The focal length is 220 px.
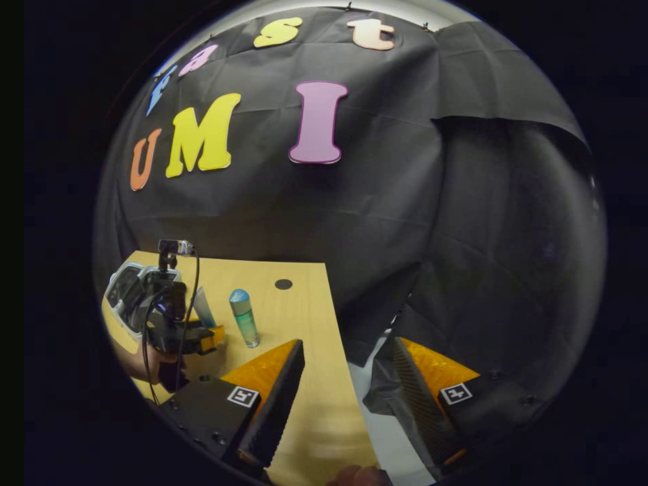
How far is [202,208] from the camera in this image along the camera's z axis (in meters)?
0.732

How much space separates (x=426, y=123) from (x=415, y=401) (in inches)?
36.34

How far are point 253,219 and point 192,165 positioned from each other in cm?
34.2

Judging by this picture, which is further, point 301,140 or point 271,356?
point 301,140

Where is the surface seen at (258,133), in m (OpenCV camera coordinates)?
(-0.229, -0.429, 0.654)

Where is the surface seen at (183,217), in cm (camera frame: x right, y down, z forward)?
(-54.6, -12.5, 73.1)

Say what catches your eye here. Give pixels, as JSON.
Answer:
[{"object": "tube", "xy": [203, 307]}, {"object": "floor", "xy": [389, 432]}, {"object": "bottle", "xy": [244, 317]}]

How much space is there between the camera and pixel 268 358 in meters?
0.109

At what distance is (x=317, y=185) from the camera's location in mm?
745

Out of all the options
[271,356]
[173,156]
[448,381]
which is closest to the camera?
[448,381]

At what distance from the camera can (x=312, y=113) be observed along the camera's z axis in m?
0.636

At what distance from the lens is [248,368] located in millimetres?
96

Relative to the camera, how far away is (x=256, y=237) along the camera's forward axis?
79.5cm

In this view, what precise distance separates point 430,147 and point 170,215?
103.5 cm

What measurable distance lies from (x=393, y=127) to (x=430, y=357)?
2.699ft

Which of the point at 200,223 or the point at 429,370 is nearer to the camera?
the point at 429,370

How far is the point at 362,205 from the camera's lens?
2.583ft

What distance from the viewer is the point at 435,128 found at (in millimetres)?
678
